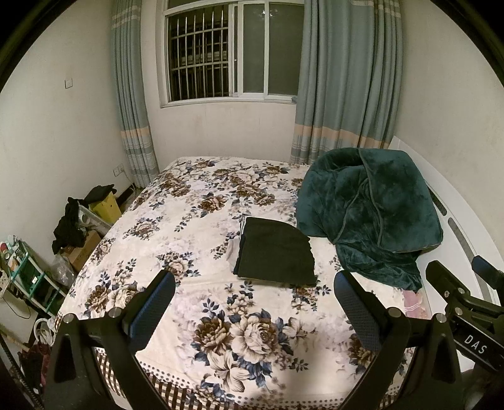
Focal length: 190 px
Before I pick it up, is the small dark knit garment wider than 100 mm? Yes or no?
yes
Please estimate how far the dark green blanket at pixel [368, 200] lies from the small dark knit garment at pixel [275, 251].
580 mm
